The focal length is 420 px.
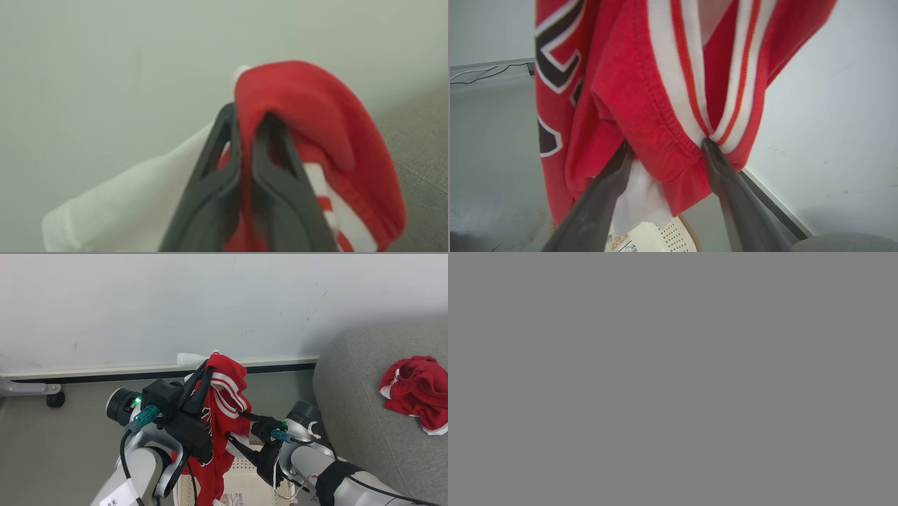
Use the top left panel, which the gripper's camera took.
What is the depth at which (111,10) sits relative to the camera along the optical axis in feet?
1.739

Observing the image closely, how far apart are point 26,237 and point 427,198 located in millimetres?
551

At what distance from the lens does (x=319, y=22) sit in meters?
0.692

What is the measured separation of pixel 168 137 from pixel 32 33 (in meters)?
0.241

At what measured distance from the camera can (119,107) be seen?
588mm

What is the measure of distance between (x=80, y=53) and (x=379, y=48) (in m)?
0.551

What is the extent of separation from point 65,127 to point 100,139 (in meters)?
0.051

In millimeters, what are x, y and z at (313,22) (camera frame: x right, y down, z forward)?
(154, -175, 687)

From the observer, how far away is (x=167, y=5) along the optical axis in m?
0.562

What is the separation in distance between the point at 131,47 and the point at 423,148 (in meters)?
0.436

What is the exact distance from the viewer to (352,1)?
0.706 m

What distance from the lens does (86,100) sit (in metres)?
0.562

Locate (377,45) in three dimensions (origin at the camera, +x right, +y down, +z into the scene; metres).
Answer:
(0.297, -0.154, 0.778)

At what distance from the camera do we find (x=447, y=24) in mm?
843

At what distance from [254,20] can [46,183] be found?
0.381 m

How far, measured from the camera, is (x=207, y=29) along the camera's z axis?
0.603 meters

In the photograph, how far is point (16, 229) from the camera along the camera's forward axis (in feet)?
1.919

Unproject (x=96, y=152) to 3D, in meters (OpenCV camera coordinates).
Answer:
(-0.178, 0.038, 0.597)
